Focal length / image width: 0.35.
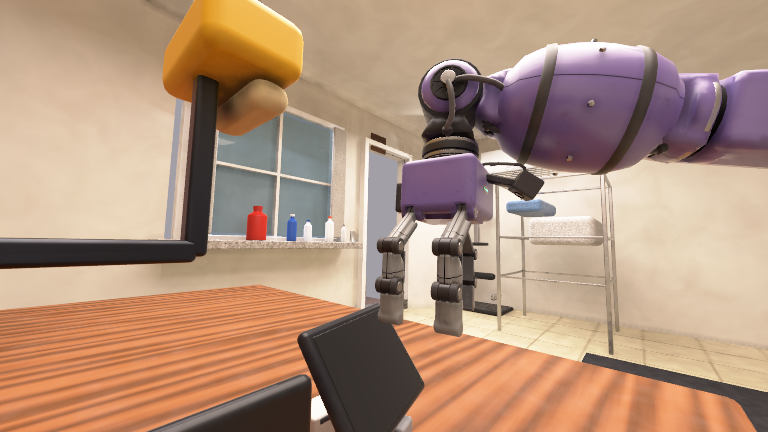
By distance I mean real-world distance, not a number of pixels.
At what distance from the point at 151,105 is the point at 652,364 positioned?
4.534 meters

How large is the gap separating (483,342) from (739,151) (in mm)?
584

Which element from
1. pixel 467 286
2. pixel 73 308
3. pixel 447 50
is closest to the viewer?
pixel 467 286

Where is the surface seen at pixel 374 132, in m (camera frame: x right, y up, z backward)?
(-0.134, 1.181, -4.078)

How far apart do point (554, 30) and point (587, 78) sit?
9.545 feet

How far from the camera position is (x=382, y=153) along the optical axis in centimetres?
406.5

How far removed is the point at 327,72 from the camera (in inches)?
121.94

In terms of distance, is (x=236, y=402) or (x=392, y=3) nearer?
(x=236, y=402)

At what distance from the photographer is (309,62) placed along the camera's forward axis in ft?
9.611

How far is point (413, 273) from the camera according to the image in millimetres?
4355

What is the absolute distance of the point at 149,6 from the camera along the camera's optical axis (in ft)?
7.274

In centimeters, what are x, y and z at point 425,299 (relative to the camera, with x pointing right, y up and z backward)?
(63.0, -126.7, -437.6)

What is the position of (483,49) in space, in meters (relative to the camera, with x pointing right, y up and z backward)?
(0.926, 1.550, -2.684)

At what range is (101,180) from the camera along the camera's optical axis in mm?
1974

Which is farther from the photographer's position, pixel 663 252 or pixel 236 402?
pixel 663 252

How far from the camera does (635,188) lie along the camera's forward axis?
3.571 meters

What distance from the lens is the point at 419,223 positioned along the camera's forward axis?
14.599 ft

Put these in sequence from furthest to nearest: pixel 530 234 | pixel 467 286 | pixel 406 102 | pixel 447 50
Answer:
pixel 406 102 → pixel 530 234 → pixel 447 50 → pixel 467 286

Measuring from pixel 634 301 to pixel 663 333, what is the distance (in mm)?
398

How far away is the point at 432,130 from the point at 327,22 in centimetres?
261.9

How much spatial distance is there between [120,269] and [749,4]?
16.252 feet

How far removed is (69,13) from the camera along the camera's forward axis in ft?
6.223

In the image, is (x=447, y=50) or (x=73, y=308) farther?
(x=447, y=50)
